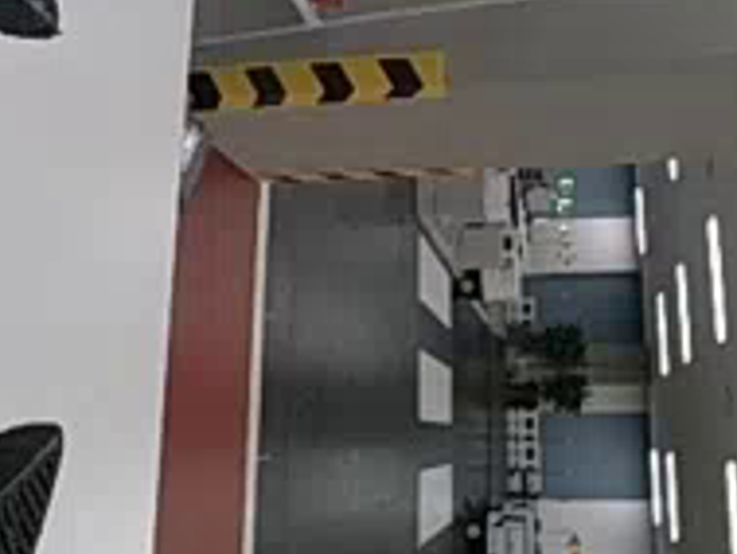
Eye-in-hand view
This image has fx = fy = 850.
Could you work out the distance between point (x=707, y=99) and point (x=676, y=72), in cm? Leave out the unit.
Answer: 22.3
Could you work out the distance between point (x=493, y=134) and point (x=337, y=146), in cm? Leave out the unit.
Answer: 49.5
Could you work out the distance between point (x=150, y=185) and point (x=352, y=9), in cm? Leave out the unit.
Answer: 180.0
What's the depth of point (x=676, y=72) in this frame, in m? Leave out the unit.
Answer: 2.105
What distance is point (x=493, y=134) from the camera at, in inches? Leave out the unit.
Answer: 100.5
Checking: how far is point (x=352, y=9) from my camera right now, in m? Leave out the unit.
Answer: 2.243
